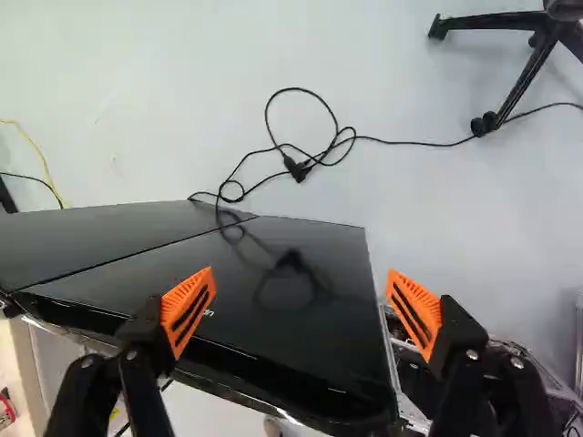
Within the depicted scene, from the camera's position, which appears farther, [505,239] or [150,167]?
[150,167]

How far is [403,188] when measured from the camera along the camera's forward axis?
2.869ft

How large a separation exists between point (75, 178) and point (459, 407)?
1916 mm

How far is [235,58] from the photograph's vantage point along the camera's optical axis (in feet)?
3.125

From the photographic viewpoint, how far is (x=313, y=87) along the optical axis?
89.6cm

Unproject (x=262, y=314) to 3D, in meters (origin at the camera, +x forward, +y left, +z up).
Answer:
(0.258, 0.044, -0.103)

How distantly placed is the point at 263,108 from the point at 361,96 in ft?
1.358

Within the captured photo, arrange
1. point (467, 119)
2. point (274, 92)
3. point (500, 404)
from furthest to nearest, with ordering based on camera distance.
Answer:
point (274, 92)
point (467, 119)
point (500, 404)

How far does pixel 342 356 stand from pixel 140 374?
0.172 metres

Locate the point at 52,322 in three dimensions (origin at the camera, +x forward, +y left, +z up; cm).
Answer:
(25.4, 30.0, -11.5)

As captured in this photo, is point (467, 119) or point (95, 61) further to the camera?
point (95, 61)

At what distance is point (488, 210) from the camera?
2.669ft

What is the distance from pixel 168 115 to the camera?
1.077 m

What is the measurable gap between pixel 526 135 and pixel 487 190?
0.225 metres

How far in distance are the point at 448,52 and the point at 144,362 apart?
1.143 m

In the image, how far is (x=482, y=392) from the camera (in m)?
0.091

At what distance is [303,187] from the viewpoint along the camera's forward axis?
97.1cm

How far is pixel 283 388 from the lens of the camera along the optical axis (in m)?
0.186

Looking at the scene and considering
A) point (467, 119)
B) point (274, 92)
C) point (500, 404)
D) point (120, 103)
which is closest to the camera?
point (500, 404)

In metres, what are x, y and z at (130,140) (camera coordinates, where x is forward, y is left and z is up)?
(1.156, 0.907, 0.468)

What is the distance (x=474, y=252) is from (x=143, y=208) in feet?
4.137

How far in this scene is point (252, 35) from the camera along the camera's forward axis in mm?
918
